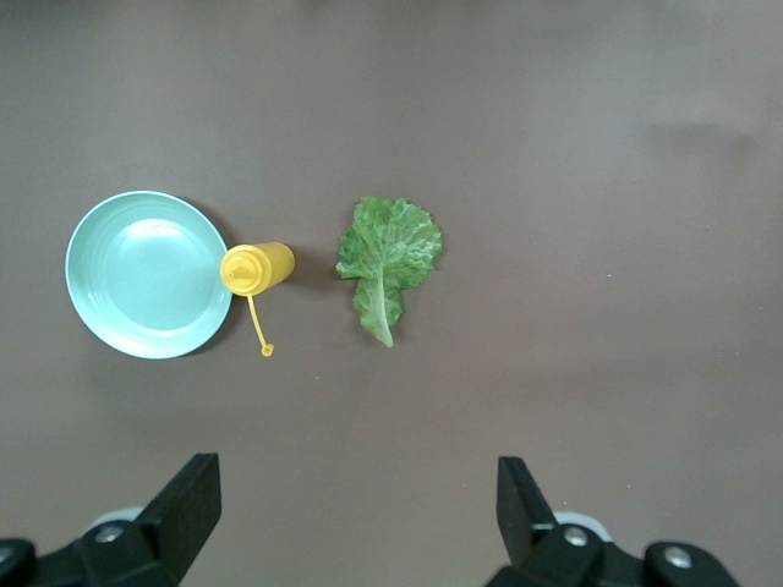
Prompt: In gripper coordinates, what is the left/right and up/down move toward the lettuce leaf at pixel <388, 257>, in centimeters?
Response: To line the gripper up with the lettuce leaf at pixel <388, 257> in its own frame, it should move 0.7 cm right and 5.9 cm up.

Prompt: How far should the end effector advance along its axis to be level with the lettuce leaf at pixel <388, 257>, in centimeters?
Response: To be level with the lettuce leaf at pixel <388, 257>, the gripper must still advance 39.6 cm.

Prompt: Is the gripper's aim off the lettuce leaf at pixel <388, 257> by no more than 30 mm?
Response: no

